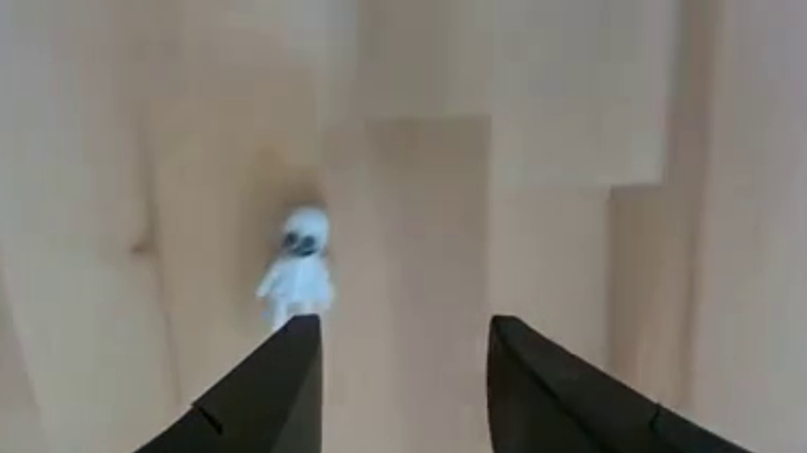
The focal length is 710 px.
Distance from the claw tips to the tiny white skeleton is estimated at 7 cm.
